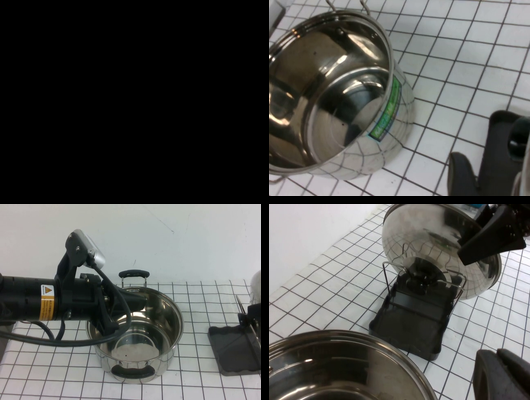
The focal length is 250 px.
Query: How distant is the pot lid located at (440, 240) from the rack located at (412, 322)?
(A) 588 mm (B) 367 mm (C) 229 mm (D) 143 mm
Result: C
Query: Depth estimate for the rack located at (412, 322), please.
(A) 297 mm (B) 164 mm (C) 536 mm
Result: C
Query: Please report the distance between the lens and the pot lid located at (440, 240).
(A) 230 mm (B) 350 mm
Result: B
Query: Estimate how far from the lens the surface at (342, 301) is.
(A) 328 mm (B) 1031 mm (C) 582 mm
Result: C
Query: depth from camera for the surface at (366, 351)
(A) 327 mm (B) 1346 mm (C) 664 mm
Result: A
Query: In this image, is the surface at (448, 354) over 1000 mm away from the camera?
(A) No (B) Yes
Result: A
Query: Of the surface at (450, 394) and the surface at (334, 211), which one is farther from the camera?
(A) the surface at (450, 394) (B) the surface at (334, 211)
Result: B
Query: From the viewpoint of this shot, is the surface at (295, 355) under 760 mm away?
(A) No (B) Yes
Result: B
